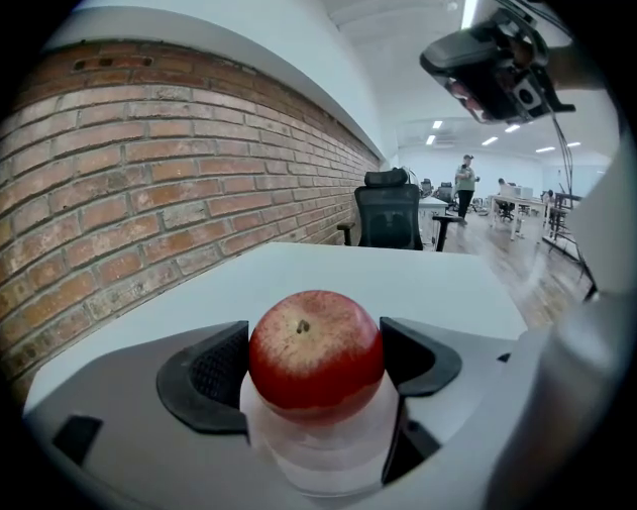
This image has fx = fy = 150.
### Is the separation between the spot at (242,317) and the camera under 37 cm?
yes

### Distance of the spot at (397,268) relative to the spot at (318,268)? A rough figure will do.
about 15 cm

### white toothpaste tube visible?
no

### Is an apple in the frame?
yes

